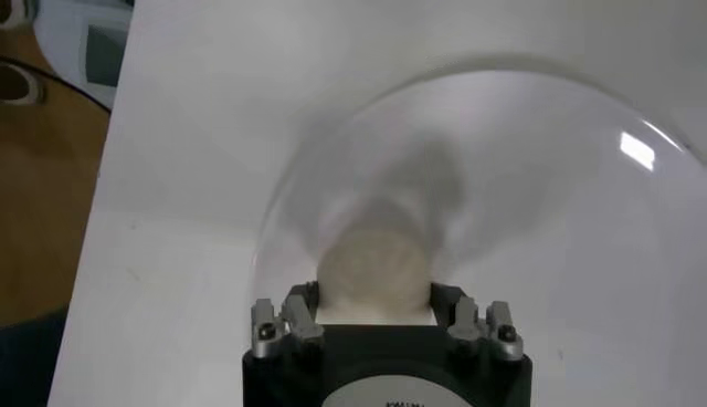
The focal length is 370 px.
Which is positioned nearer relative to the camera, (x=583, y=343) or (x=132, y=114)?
(x=583, y=343)

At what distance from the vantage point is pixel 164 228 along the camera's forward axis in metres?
0.27

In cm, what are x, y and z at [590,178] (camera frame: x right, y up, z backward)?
(15.3, 1.9, -23.9)

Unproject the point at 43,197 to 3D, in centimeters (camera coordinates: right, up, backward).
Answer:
(-98.5, 3.3, -113.9)

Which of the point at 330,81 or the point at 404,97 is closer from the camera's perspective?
the point at 404,97

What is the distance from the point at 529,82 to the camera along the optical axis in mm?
227

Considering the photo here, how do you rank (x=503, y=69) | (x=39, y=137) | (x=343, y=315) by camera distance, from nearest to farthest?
(x=343, y=315) < (x=503, y=69) < (x=39, y=137)

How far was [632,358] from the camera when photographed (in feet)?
0.79

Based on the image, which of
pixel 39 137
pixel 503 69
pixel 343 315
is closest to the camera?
pixel 343 315

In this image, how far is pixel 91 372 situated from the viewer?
0.881 ft

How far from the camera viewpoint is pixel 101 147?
1.12m

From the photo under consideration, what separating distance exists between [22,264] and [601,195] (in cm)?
152.5

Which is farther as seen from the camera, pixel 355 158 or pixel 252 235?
pixel 252 235

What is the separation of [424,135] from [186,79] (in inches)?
7.02

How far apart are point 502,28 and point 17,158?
147.4cm

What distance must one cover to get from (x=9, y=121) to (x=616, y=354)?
1.60 meters

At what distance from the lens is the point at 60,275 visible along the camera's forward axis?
1134 mm

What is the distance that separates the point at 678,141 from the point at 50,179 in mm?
1479

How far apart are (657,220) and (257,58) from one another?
0.29 m

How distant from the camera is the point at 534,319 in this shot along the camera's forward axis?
0.805ft

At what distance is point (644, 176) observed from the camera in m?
0.23

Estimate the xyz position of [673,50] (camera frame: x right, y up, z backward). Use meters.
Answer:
(0.211, 0.105, -0.243)

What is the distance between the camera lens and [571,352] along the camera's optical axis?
0.24 metres
